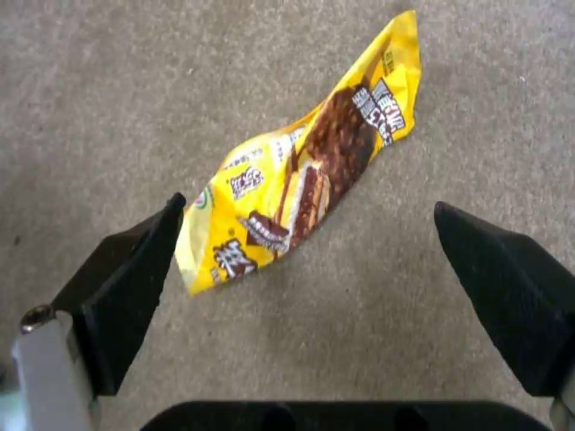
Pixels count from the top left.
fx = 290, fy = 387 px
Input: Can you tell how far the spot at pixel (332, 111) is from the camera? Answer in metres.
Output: 0.198
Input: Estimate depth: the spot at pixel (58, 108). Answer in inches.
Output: 9.5
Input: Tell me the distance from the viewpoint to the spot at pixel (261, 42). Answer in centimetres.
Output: 25.3
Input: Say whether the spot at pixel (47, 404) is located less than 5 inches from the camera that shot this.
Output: yes
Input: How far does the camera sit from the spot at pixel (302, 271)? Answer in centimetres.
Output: 20.6
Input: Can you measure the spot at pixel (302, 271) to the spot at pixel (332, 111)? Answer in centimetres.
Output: 8.5
